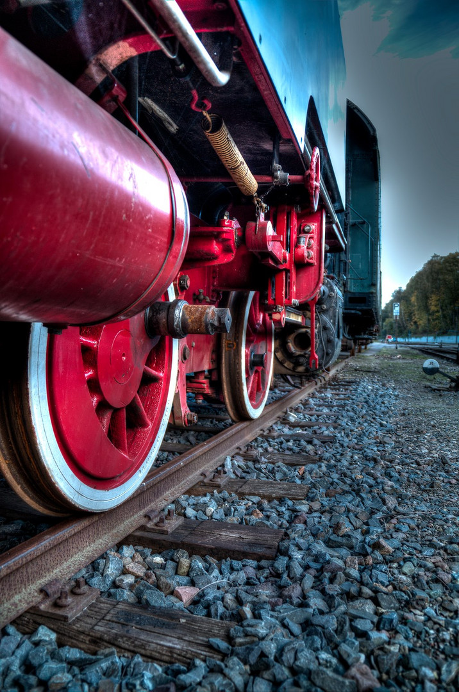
greater longest dimension the red locomotive wheel at 246,357 vs the wheel spoke at 119,430 = red locomotive wheel
depth to the red locomotive wheel at 246,357 (m) = 4.2
